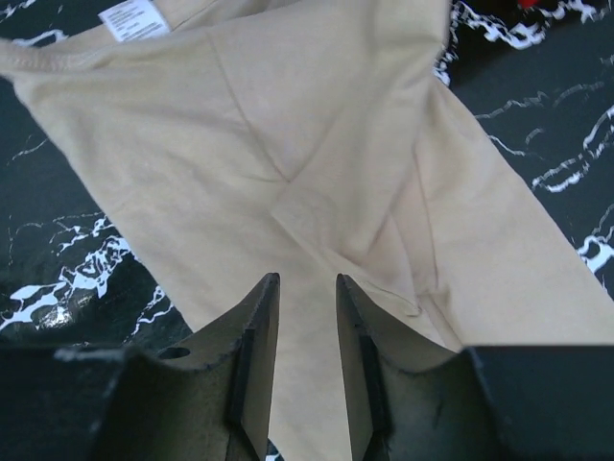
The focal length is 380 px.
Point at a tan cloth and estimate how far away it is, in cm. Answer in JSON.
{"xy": [289, 139], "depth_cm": 22.3}
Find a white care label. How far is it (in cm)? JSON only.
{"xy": [135, 19], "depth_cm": 22.6}
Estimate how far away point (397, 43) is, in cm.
22.3
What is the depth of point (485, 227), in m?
0.229
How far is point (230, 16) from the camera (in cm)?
23.5
